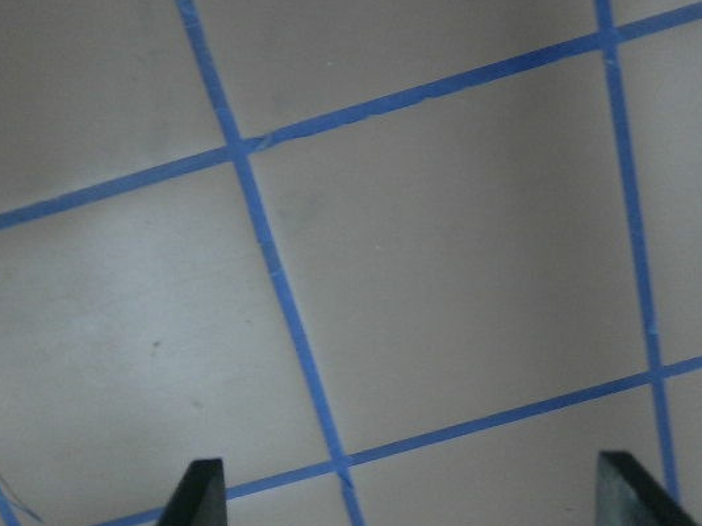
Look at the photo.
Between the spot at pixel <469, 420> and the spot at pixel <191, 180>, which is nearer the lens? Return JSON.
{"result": "spot at pixel <191, 180>"}
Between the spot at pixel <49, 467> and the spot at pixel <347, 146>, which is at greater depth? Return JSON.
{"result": "spot at pixel <49, 467>"}
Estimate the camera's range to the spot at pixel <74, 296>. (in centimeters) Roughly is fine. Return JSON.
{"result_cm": 41}
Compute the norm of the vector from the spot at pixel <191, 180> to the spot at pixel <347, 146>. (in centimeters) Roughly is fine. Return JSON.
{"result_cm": 10}
